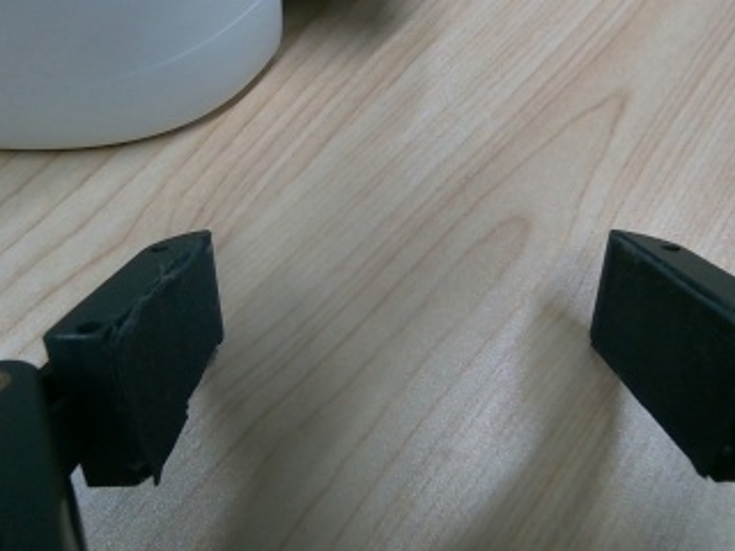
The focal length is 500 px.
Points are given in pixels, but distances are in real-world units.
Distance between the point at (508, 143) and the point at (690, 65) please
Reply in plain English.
The Euclidean distance from the point at (508, 143) to the point at (690, 65) measures 6.0 centimetres.
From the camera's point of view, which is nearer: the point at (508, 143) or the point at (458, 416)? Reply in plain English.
Of the point at (458, 416) and the point at (508, 143), the one nearer the lens is the point at (458, 416).
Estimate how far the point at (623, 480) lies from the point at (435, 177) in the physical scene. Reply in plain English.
Measured in 3D, the distance from the point at (435, 177) to the point at (623, 480) is 7.5 centimetres.
